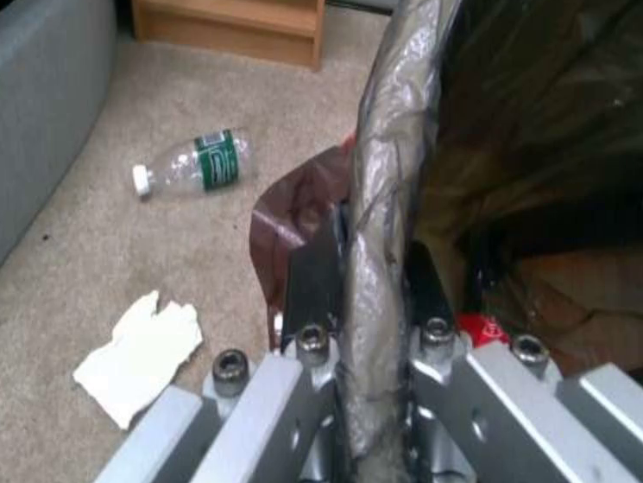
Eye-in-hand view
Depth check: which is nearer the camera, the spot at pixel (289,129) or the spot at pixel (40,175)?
the spot at pixel (40,175)

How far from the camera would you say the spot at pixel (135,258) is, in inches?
approx. 21.5 inches

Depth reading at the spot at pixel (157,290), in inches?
approx. 20.7 inches

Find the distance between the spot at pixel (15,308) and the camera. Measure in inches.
approx. 18.8 inches

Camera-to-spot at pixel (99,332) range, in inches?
approx. 18.9 inches

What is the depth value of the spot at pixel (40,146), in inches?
approx. 20.9 inches

